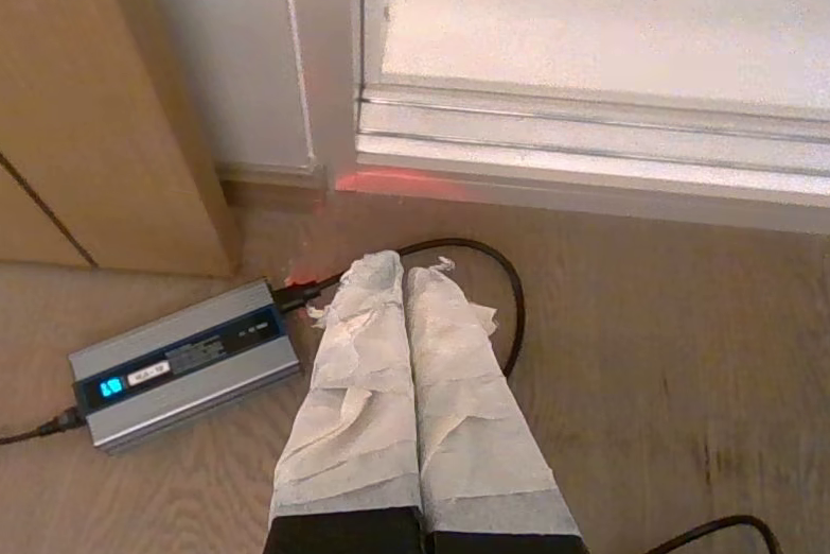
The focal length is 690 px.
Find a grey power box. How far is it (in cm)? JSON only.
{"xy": [181, 365], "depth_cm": 70.5}
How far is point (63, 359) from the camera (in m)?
0.77
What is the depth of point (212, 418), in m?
0.74
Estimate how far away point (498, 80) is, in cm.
78.1
